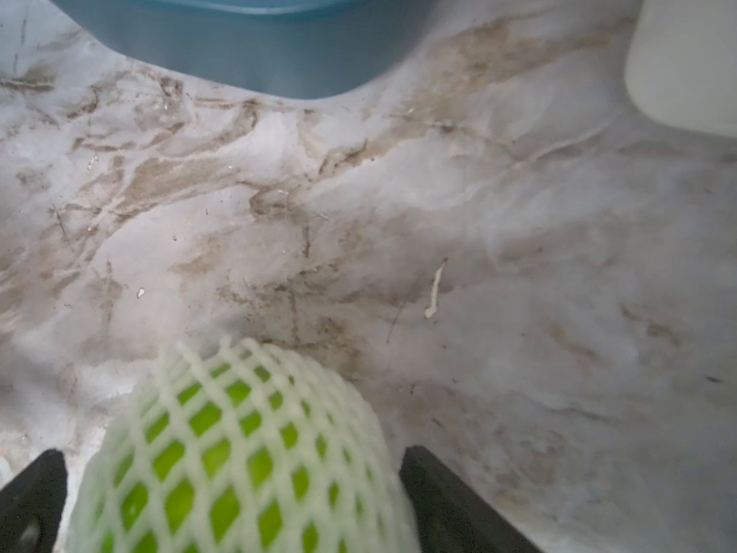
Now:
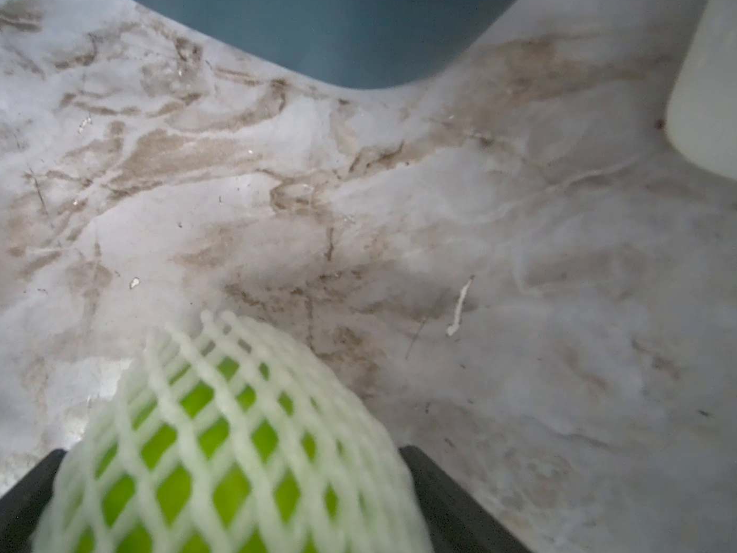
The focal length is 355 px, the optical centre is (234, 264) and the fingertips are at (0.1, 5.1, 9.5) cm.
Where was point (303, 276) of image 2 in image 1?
[284, 273]
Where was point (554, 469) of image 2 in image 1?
[549, 445]
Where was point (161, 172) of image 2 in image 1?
[156, 194]
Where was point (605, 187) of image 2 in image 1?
[575, 156]
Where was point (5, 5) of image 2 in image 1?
[26, 73]
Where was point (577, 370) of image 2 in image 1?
[564, 343]
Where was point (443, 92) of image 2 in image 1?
[401, 88]
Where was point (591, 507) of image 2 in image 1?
[594, 483]
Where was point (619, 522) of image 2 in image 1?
[627, 498]
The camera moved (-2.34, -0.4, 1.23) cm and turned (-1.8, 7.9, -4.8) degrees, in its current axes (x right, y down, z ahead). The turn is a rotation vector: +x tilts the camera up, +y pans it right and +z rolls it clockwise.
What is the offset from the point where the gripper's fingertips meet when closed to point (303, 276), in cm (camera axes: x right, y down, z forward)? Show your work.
Match in image 1: (284, 273)
Lens distortion: small
With the camera's turn undone = (284, 273) rotated by (1.8, -7.9, 4.8) degrees = (234, 264)
Parallax in x = 234 - 303 = -69 px
Pixels from centre = 234 - 234 = 0 px
Depth = (focal length * move right - pixels from centre * move ahead) / parallax = (355 * (-2.34) - 0 * 1.23) / (-69) = (-830.7 - 0) / (-69) = -830.7 / (-69) = 12.0 cm
Right of the camera = (x - centre x) * depth / focal length = (303 - 234) * 12.0 / 355 = 2.3 cm
Down from the camera = (y - centre y) * depth / focal length = (276 - 264) * 12.0 / 355 = 0.4 cm
From the fingertips = (right, down, depth) - fingertips = (2.3, 0.4, 12.0) - (0.1, 5.1, 9.5) = (2.2, -4.7, 2.5) cm
Between the fingers? no
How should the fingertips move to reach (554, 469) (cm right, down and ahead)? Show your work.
Match in image 1: (549, 445)
Lens distortion: small
With the camera's turn undone = (549, 445) rotated by (1.8, -7.9, 4.8) degrees = (454, 435)
Parallax in x = 454 - 554 = -100 px
Pixels from centre = 454 - 234 = 220 px
Depth = (focal length * move right - pixels from centre * move ahead) / parallax = (355 * (-2.34) - 220 * 1.23) / (-100) = (-830.7 - 270.6) / (-100) = -1101.3 / (-100) = 11.0 cm
Right of the camera ≈ 9.9 cm
Down from the camera ≈ 5.9 cm
From the fingertips = (right, down, depth) - fingertips = (9.9, 5.9, 11.0) - (0.1, 5.1, 9.5) = (9.8, 0.8, 1.5) cm
Between the fingers? no
